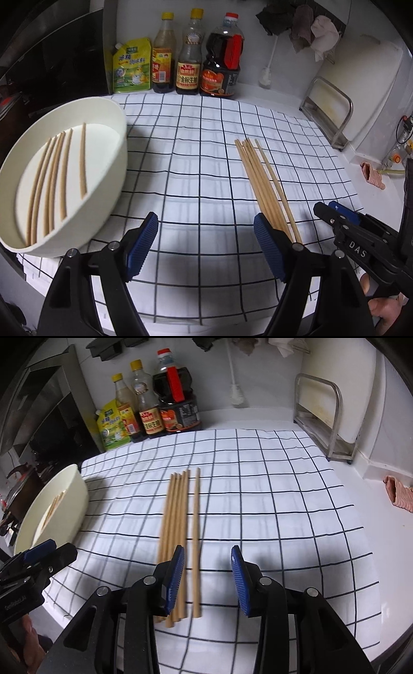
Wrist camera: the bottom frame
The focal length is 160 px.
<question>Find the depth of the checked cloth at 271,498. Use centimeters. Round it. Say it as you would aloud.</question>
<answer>twenty-one centimetres</answer>
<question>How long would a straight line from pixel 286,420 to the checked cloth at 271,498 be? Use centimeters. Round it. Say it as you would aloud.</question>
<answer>thirty-five centimetres</answer>
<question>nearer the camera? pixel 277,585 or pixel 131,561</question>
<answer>pixel 277,585</answer>
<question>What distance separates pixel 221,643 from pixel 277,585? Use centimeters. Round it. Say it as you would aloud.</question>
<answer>ten centimetres</answer>
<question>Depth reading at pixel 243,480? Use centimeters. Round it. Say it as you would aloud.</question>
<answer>twenty-five centimetres</answer>
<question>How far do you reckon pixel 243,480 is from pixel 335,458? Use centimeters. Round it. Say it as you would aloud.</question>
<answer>twenty-two centimetres</answer>
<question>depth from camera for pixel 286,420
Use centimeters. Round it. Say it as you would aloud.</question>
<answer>thirty-nine centimetres</answer>
